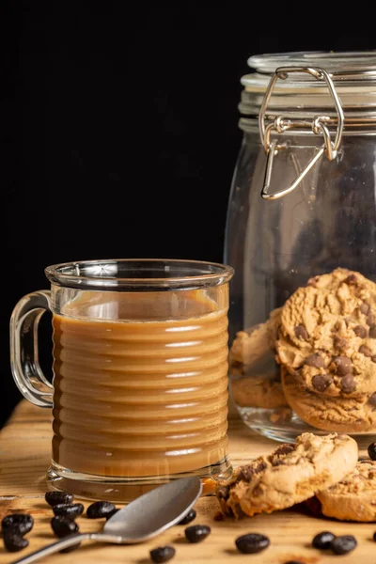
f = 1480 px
Query: Can you estimate how long the mug handle @ (29,349) is? Report lengths in millimetres.
Result: around 48mm
Query: Distance from camera: which is greater, the coffee bean @ (252,543) or the metal wire bail clasp?
Result: the metal wire bail clasp
Query: Compute the norm of the vector from the coffee bean @ (252,543) to the chocolate chip cookie @ (288,475). Report lengths in millimetres.
Result: around 31mm
Query: The glass mug @ (129,372) — how wide is it in reality? Report lengths in millimetres.
Result: around 88mm
Query: I want to know how far the chocolate chip cookie @ (288,475) is from the camera. Report lengths in millimetres.
Result: around 570mm
